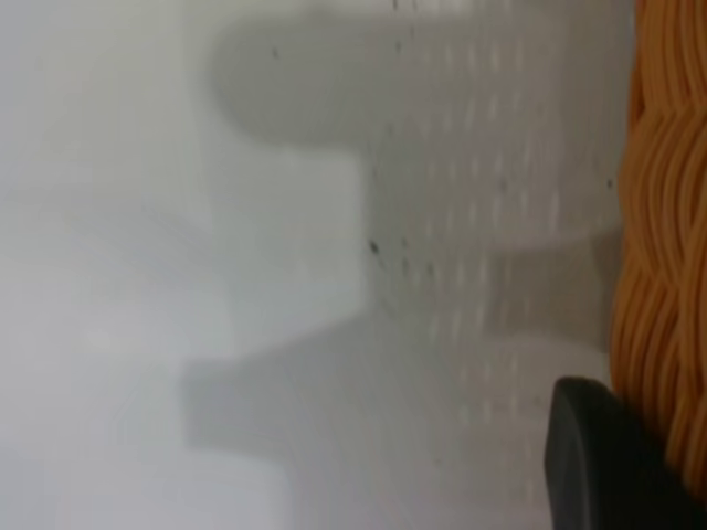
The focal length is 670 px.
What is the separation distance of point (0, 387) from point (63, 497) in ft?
0.11

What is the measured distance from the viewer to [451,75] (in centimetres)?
15.4

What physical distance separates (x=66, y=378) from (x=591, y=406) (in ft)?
0.42

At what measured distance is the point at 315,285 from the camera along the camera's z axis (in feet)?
0.54

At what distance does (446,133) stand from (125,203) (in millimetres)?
79

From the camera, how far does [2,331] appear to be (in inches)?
6.70

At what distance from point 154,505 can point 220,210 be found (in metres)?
0.08

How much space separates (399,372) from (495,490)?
0.132 feet

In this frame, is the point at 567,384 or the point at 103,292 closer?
the point at 567,384

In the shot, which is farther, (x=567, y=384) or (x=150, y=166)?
(x=150, y=166)

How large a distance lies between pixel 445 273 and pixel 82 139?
0.302 ft

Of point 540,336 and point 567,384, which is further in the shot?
point 540,336

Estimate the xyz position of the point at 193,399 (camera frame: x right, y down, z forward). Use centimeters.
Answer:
(-4.2, 3.2, 17.2)

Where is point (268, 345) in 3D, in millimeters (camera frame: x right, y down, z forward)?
(-23, 18, 168)

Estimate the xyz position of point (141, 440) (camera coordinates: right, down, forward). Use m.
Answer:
(-0.056, 0.043, 0.176)

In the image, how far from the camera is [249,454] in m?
0.17

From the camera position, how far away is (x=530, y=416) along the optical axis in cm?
17.0

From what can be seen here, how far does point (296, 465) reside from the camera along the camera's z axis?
0.574 feet

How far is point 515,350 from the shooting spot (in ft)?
0.55

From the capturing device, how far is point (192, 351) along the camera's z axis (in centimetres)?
16.9

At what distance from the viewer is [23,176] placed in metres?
0.16
